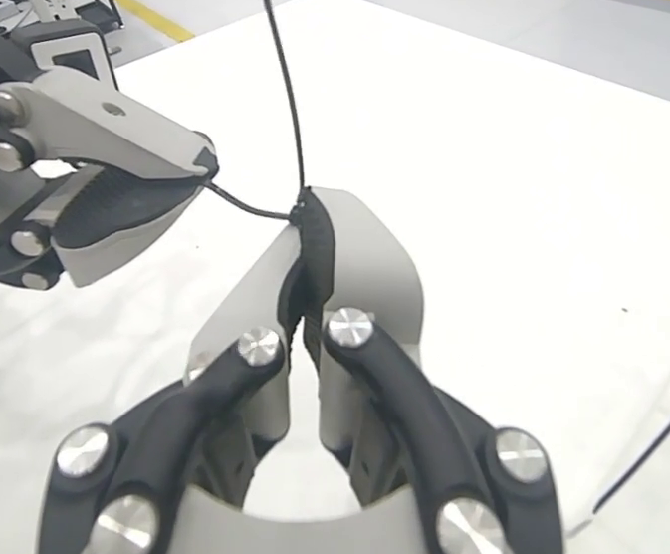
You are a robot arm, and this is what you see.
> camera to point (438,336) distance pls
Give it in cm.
27.2 centimetres
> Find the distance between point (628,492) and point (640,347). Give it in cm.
7.9 centimetres
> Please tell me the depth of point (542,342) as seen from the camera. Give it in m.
0.264 metres
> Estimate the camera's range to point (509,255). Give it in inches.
11.9 inches
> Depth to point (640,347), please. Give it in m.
0.258 metres
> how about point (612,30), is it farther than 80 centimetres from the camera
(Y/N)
Y
